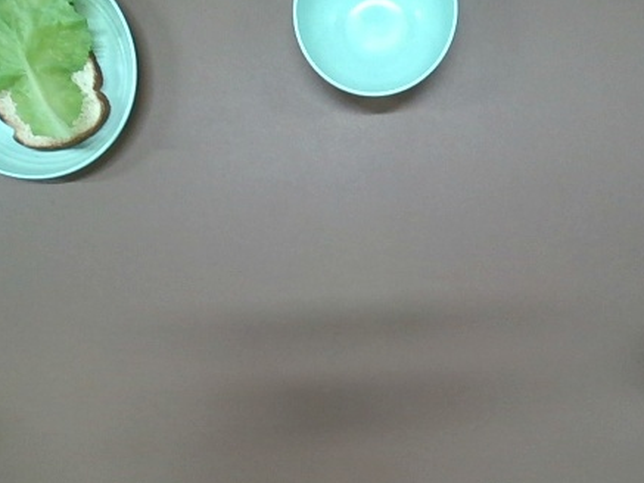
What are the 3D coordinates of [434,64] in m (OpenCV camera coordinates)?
(0.094, -0.147, 0.482)

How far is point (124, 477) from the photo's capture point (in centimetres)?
58.6

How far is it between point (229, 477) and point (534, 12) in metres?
0.538

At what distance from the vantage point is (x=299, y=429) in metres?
0.568

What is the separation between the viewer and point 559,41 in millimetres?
520

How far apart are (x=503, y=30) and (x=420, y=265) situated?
0.227 m

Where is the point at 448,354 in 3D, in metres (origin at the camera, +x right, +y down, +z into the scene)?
(0.125, 0.111, 0.551)

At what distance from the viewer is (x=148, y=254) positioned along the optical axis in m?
0.564

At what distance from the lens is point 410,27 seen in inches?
20.32

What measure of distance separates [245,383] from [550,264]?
321 millimetres

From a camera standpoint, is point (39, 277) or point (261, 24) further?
point (39, 277)

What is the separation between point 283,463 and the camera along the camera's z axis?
0.572 metres

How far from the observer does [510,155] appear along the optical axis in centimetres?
53.1

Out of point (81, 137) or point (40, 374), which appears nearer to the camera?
point (81, 137)

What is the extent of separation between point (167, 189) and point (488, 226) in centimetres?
30.8

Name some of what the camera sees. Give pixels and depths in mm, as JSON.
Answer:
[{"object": "pale green bowl", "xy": [376, 12], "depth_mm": 520}]

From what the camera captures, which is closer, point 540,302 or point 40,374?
point 540,302

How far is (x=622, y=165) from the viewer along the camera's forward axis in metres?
0.525
